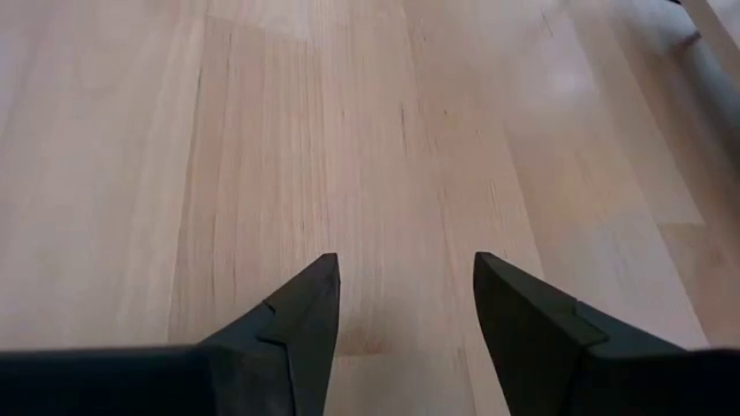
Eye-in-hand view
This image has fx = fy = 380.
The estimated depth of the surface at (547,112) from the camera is 21 centimetres.
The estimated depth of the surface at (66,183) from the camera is 11 centimetres.
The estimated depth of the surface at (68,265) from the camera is 10 centimetres.
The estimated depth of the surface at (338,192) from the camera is 14 centimetres.
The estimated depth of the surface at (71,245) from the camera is 10 centimetres.
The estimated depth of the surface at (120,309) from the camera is 10 centimetres.
